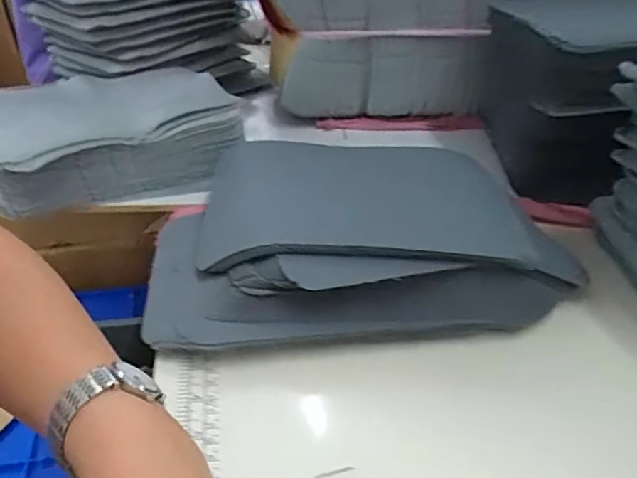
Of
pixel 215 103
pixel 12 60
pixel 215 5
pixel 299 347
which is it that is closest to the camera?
pixel 299 347

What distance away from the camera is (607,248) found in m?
0.461

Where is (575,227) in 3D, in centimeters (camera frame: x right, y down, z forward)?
(22.5, -1.0, 49.6)

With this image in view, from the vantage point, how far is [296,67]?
2.022 ft

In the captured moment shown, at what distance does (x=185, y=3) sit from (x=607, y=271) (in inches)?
21.30

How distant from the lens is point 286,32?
1.991ft

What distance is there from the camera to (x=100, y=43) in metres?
0.589

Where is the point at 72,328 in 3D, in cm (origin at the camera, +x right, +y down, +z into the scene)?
(-11.7, 4.2, 25.4)

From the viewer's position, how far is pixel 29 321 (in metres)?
0.248

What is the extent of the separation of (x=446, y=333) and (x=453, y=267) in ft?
0.138

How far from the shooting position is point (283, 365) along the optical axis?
1.105 ft

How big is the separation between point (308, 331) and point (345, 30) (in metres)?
0.378

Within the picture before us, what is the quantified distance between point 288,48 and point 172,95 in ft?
0.494

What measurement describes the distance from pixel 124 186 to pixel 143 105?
0.086m

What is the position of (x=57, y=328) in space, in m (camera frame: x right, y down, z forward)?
(-0.122, 0.042, 0.250)

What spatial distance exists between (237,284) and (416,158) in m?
0.217

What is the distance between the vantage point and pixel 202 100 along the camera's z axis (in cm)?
52.3

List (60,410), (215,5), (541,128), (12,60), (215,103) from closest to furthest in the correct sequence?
(60,410), (541,128), (215,103), (215,5), (12,60)

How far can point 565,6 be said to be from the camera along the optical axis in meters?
0.559

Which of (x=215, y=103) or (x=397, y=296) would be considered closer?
(x=397, y=296)

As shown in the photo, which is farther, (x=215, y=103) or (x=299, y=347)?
(x=215, y=103)

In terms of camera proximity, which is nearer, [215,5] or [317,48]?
[317,48]

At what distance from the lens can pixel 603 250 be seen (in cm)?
46.4
